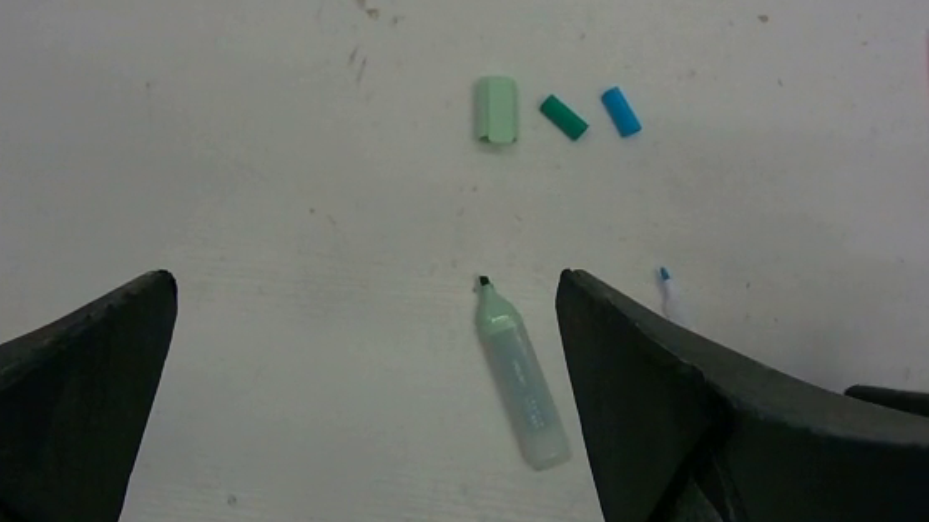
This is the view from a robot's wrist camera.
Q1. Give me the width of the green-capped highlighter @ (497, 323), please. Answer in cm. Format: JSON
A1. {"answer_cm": 2.5}

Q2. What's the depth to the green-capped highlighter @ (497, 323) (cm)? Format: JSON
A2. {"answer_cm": 34.9}

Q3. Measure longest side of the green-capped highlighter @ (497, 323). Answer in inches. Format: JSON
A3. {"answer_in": 4.1}

